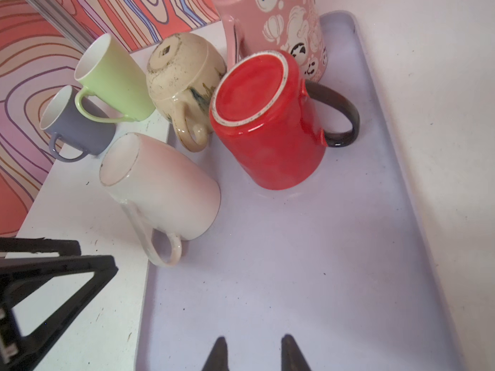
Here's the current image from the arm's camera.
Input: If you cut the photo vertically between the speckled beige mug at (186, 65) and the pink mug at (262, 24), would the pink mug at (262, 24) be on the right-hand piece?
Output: Yes
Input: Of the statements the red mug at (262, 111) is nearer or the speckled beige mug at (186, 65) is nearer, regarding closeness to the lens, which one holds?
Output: The red mug is nearer
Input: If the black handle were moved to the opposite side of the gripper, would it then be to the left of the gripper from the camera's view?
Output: Yes
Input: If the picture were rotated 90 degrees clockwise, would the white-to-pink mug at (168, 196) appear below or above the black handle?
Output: Above
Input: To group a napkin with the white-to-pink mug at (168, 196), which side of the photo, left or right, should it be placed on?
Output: Left
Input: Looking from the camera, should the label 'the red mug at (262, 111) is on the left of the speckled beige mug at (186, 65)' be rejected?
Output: Yes
